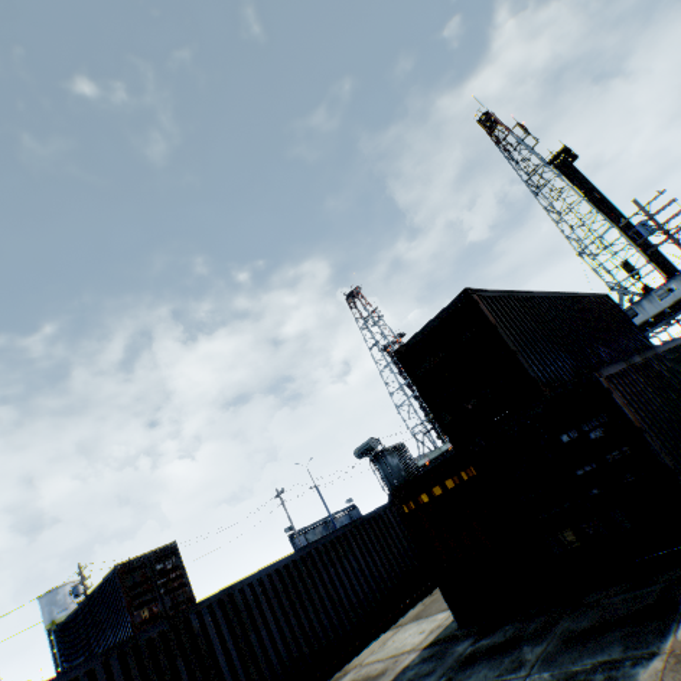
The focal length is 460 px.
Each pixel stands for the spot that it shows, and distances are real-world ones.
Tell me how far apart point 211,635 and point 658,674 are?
898cm

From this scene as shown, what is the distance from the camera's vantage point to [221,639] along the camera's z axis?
1049cm

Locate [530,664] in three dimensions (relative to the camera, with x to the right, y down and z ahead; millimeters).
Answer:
(2621, 4520, 6547)

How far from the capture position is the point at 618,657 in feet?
18.3

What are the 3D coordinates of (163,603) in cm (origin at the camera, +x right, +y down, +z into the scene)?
(-712, 1054, 1806)

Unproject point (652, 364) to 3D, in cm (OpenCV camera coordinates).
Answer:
(690, 54, 1062)

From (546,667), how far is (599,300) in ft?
49.9

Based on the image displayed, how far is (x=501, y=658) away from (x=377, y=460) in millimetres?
23983

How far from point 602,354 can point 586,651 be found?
32.4 feet

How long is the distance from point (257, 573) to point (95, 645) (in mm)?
14436

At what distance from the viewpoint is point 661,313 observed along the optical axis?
41392 millimetres

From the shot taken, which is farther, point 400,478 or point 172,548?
point 400,478

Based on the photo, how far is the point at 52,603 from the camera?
151 feet

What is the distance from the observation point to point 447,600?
9.80 meters

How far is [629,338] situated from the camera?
57.1 feet

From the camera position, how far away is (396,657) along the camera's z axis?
10.2 meters

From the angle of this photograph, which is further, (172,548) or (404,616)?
(172,548)

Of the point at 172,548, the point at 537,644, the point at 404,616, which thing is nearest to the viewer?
the point at 537,644

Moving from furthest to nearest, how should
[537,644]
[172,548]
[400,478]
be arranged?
[400,478], [172,548], [537,644]

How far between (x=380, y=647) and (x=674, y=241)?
22328 mm

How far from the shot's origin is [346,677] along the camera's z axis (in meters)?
10.7

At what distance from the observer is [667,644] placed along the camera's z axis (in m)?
5.31
